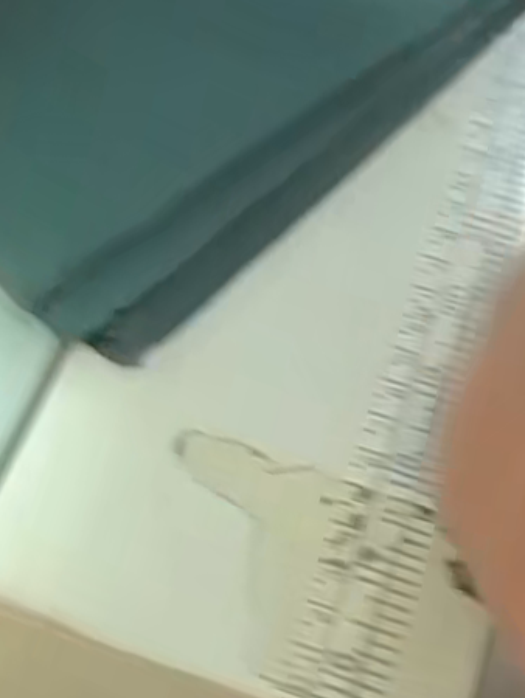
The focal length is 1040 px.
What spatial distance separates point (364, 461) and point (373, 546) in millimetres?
22

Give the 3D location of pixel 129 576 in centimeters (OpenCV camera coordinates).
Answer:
(-3.1, 5.4, 24.6)

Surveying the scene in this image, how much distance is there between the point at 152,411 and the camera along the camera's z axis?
264 millimetres

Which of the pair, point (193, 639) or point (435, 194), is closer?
point (193, 639)

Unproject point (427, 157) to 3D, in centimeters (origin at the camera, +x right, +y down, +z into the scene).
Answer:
(4.8, -5.6, 30.4)

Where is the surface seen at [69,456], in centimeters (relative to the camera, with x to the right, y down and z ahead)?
(-4.8, 2.7, 25.9)

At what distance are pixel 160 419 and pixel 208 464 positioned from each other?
0.056 ft

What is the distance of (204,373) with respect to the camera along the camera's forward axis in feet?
0.877

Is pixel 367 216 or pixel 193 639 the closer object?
pixel 193 639

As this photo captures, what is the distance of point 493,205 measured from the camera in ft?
0.981

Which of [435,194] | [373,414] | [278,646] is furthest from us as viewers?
[435,194]

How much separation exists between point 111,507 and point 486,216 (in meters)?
0.134

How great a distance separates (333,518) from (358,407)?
31 millimetres

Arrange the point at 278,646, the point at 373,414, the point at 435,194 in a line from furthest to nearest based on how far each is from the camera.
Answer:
the point at 435,194, the point at 373,414, the point at 278,646

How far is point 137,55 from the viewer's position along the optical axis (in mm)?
317

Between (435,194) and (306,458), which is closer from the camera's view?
(306,458)

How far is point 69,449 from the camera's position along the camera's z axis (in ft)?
0.853

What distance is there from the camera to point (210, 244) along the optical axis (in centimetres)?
28.0

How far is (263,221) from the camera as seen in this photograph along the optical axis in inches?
11.21

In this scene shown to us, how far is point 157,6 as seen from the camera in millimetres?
325

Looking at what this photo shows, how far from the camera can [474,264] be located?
0.288m

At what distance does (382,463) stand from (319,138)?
0.324 feet

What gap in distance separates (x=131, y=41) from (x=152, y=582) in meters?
0.168
